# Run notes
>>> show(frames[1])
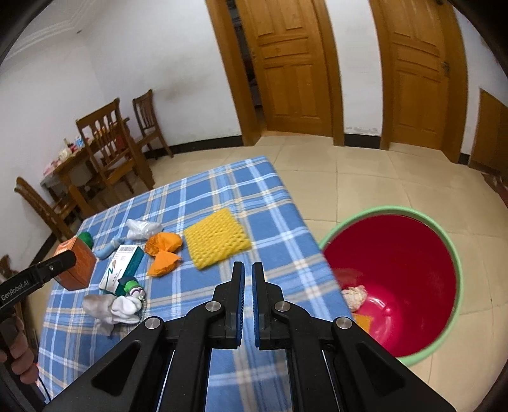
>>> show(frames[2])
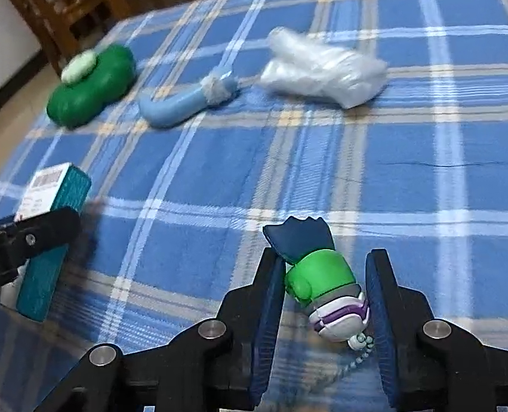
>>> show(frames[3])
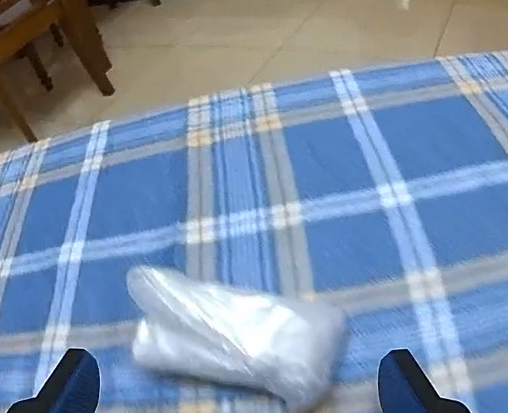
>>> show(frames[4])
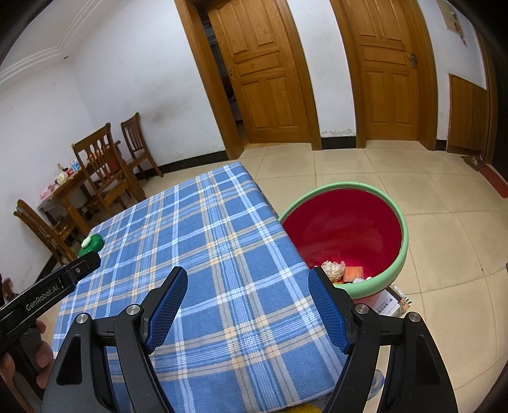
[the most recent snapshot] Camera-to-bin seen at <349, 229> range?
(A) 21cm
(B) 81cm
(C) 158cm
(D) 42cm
(D) 42cm
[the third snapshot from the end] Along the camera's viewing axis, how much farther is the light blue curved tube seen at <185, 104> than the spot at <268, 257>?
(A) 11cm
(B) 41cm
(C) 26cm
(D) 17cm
(A) 11cm
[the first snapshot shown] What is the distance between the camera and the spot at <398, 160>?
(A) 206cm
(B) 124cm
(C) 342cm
(B) 124cm
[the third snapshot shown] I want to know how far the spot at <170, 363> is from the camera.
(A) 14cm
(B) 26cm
(A) 14cm
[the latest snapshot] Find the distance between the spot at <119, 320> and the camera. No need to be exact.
6cm
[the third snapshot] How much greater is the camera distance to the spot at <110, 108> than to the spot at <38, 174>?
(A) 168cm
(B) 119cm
(B) 119cm
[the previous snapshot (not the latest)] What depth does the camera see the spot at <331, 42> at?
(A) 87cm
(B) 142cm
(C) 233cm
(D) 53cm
(B) 142cm
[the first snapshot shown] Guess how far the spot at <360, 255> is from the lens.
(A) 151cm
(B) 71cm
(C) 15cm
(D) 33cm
(D) 33cm
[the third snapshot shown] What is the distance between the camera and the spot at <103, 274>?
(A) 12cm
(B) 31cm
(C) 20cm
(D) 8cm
(C) 20cm
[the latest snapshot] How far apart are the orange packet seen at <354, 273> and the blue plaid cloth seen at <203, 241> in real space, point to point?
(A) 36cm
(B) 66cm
(A) 36cm
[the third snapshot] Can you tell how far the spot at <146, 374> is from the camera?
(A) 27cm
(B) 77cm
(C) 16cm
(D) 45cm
(C) 16cm
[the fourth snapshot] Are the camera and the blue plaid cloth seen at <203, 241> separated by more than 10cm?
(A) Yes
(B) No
(A) Yes
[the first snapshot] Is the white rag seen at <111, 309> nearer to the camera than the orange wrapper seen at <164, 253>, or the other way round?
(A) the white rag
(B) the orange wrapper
(A) the white rag
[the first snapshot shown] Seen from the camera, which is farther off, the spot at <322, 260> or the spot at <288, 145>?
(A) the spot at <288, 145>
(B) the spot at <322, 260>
(A) the spot at <288, 145>
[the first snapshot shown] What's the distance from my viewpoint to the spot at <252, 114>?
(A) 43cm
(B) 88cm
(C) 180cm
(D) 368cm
(C) 180cm
